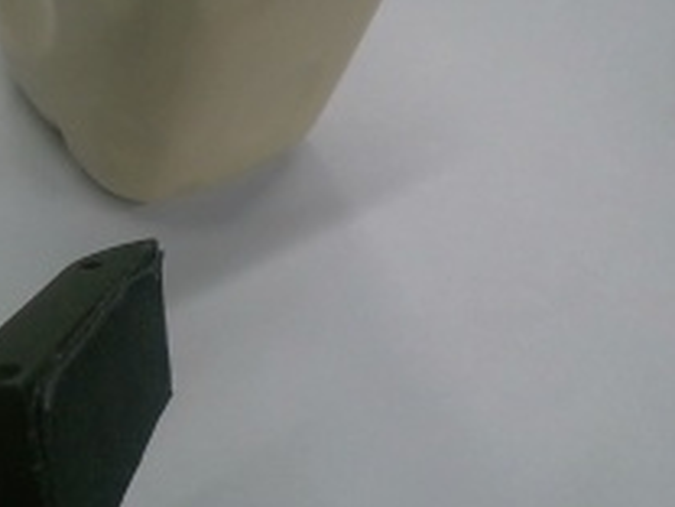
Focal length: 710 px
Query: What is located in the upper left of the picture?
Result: A smooth beige object with a rounded end
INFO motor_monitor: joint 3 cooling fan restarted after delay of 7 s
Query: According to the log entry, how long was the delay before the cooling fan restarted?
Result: The delay before the cooling fan restarted was 7 s.
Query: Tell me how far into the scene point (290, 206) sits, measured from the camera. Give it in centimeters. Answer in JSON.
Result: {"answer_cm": 23.1}
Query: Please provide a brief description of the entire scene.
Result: A smooth beige object with a rounded end extends into view from the upper left, casting a soft shadow on a plain, pale surface. A dark gripper finger enters from the lower left, and the remainder of the surface is empty.
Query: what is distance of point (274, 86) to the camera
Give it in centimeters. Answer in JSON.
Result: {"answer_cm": 18.5}
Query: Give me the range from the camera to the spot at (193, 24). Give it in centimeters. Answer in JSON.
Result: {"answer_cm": 14.5}
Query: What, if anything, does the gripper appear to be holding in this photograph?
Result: Nothing visible
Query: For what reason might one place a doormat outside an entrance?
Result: A doormat allows people to wipe dirt and moisture from their shoes before entering.
